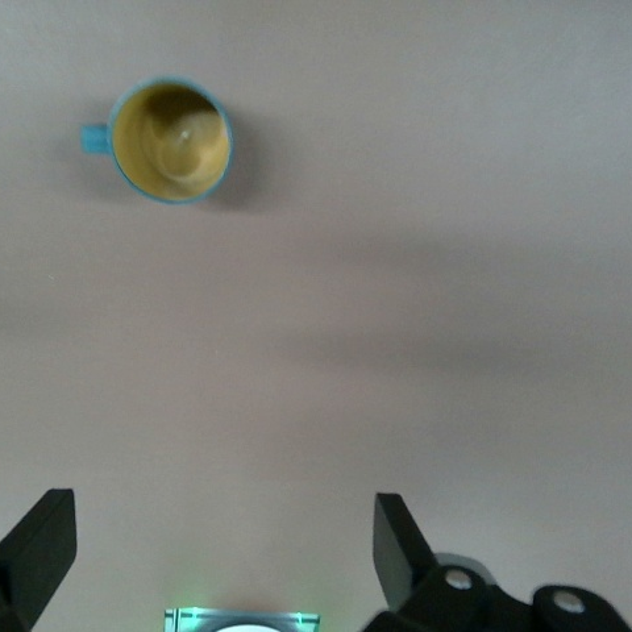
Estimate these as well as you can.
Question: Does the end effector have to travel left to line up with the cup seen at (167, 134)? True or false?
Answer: True

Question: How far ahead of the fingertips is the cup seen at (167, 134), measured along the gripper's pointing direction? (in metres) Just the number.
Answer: 0.288

